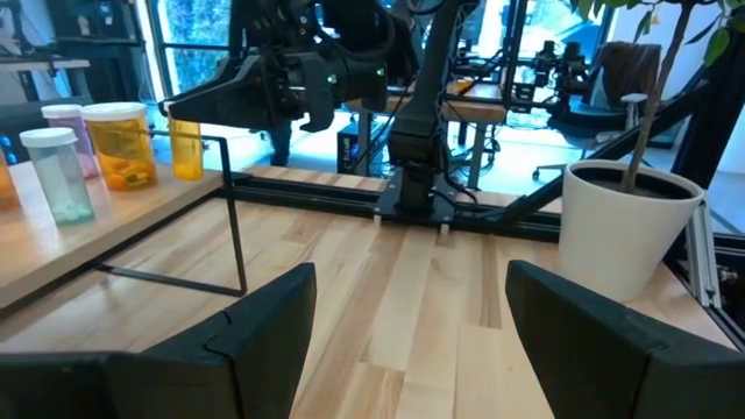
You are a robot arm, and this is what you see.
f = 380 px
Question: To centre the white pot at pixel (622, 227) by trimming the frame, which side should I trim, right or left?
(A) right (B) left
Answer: B

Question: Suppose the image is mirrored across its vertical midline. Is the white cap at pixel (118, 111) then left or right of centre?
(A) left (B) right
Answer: B

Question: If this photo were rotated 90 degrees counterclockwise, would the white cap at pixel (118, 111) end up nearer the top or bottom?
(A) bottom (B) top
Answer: A

